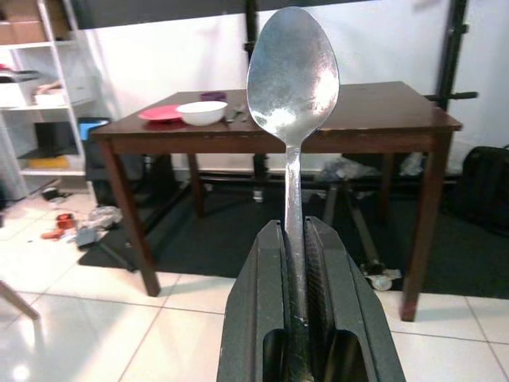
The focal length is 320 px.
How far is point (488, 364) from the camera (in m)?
0.86
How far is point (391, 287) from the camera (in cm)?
112.2
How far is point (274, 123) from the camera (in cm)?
13.5
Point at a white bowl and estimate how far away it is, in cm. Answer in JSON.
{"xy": [203, 113], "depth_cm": 89.2}
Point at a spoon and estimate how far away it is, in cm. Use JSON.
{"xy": [292, 76], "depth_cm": 13.6}
